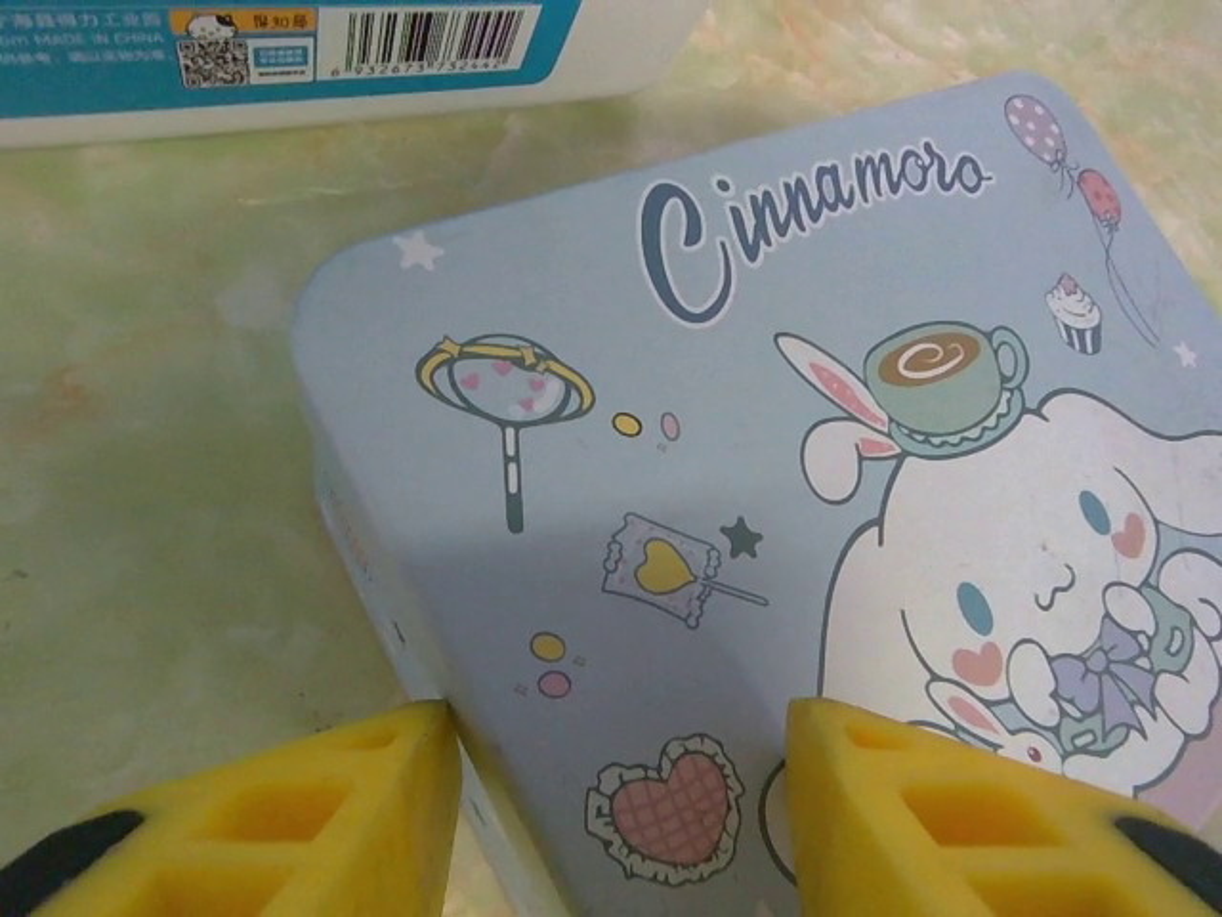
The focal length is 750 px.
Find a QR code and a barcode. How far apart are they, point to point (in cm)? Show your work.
QR code: at (210, 65), depth: about 14.4 cm
Barcode: at (422, 39), depth: about 15.9 cm
Difference across the image: about 4.0 cm
Depth difference = 15.9 - 14.4 = 1.5 cm
Total distance = sqrt(difference across the image^2 + depth difference^2) = sqrt(4.0^2 + 1.5^2) = 4.3 cm
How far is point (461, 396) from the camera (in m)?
0.10
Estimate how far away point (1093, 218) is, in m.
0.15
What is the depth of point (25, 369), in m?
0.14
